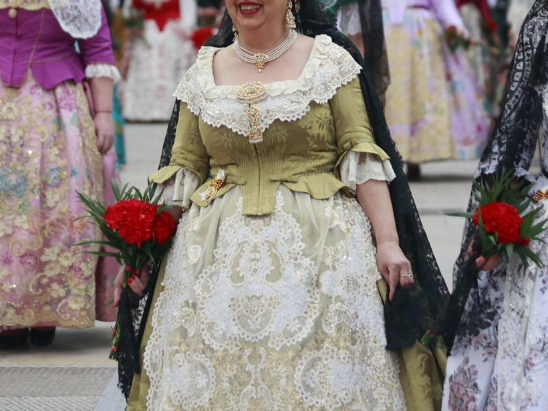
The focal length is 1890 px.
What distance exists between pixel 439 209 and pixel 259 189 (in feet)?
23.8

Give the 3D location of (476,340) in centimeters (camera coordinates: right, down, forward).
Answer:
(50, 33, 473)

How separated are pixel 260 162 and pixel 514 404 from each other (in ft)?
2.95

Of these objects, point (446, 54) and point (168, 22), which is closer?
point (446, 54)

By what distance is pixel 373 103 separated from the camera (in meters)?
4.97

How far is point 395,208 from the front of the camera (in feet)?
16.2

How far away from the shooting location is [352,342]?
468 cm

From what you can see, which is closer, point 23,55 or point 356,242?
point 356,242

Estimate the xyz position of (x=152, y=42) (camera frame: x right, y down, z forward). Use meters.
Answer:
(-1.23, -1.66, 19.15)

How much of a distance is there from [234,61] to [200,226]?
1.53 ft

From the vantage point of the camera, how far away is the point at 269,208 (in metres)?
4.78

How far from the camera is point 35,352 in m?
7.86

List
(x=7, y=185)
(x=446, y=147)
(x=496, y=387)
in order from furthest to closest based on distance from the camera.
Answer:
(x=446, y=147), (x=7, y=185), (x=496, y=387)

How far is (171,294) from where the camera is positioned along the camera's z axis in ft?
15.8

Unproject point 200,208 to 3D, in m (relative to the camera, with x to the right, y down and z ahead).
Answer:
(-0.19, 0.01, 4.89)

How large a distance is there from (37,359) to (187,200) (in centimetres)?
290

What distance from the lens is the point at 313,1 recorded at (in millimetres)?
5045

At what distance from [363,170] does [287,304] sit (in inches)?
16.5

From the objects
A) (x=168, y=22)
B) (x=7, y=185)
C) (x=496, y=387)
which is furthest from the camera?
(x=168, y=22)

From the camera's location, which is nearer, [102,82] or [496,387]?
[496,387]

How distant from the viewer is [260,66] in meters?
4.92

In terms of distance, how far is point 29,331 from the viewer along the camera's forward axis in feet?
26.1

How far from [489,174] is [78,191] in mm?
3160
